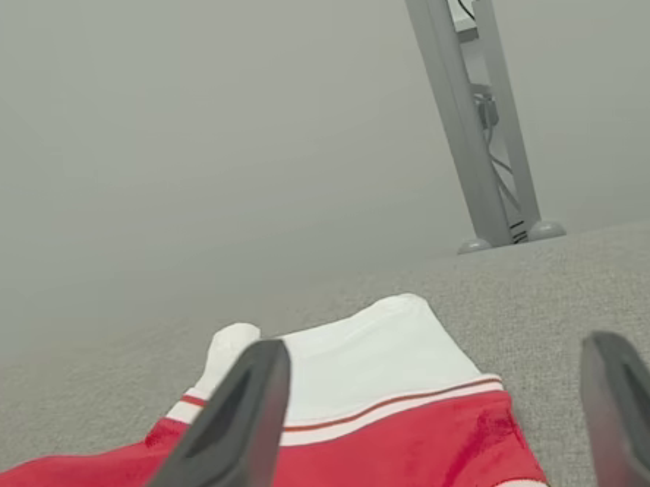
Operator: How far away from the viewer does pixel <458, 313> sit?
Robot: The camera is 36.8 centimeters from pixel <458, 313>.
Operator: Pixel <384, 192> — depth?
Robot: That's 75.0 centimeters.
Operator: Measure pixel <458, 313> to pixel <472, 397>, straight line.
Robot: Roughly 9.2 centimeters.
